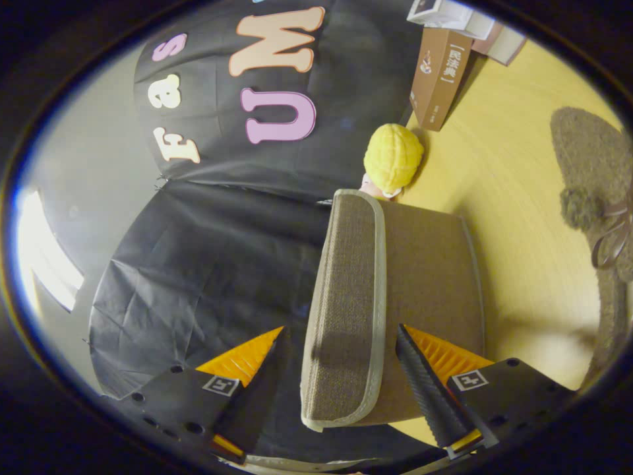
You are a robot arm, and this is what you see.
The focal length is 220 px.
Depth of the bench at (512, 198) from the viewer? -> About 16 centimeters.
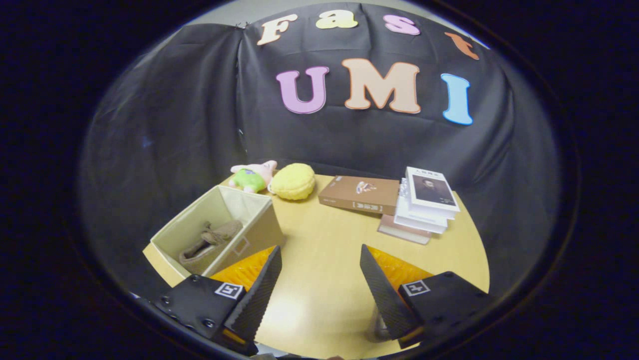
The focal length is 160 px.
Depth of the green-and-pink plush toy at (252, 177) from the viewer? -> About 58 centimeters.
